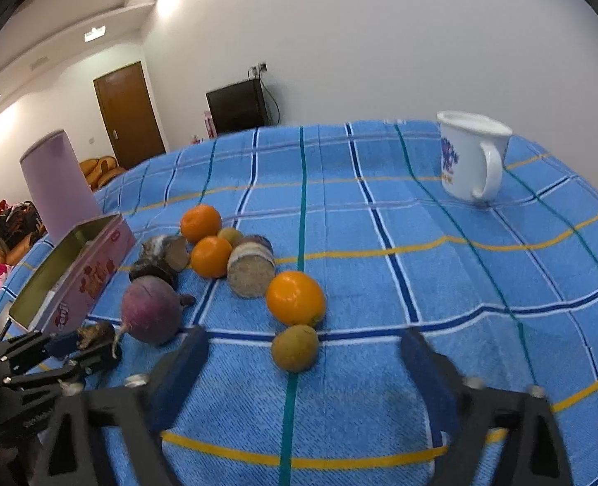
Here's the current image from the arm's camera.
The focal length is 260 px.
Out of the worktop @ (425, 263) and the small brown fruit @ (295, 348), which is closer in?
It's the small brown fruit.
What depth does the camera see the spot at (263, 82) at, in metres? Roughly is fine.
1.63 m, roughly.
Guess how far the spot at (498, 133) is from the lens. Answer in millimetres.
Depth: 191 mm.
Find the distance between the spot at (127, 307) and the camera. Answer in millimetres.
142 mm or so.
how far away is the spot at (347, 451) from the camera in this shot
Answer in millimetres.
About 93 mm.
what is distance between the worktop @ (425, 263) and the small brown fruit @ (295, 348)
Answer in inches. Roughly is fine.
Estimated: 5 in.
